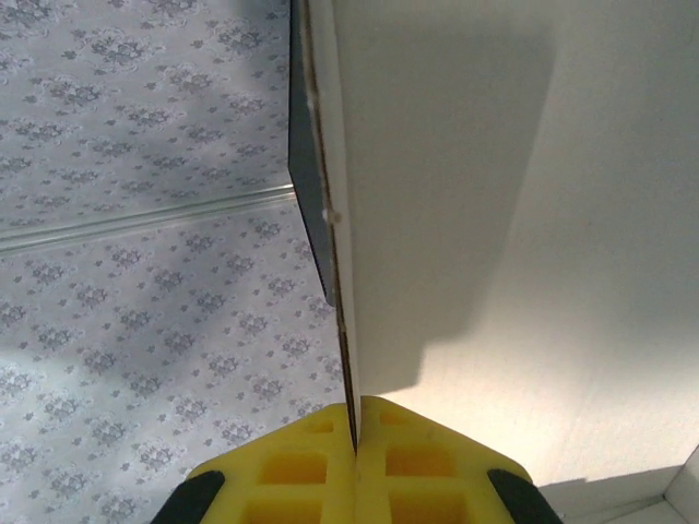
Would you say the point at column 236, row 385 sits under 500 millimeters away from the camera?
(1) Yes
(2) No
(2)
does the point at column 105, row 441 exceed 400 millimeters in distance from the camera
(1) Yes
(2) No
(1)
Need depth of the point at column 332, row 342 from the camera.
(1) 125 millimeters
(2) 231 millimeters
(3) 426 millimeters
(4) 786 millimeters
(4)
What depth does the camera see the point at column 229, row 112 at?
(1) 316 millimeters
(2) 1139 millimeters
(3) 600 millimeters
(3)
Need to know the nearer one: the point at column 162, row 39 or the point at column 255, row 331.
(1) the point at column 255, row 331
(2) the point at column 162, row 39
(2)
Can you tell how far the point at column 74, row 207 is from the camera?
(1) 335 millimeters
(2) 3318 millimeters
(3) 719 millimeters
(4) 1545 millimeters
(3)
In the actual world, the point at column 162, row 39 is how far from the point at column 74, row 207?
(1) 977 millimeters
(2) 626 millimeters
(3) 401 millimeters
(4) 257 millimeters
(3)
